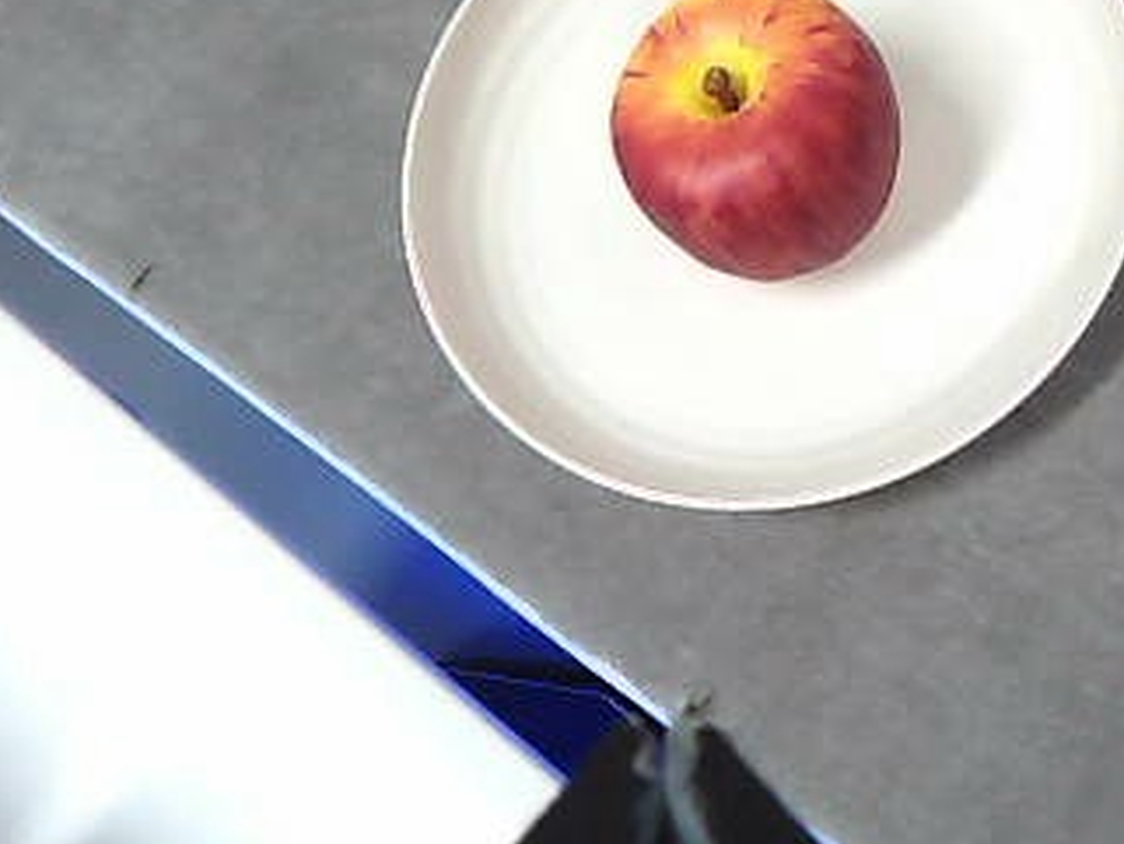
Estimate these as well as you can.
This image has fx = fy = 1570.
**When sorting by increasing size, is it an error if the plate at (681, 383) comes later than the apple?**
no

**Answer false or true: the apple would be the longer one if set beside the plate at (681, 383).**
false

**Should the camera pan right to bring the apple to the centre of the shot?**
yes

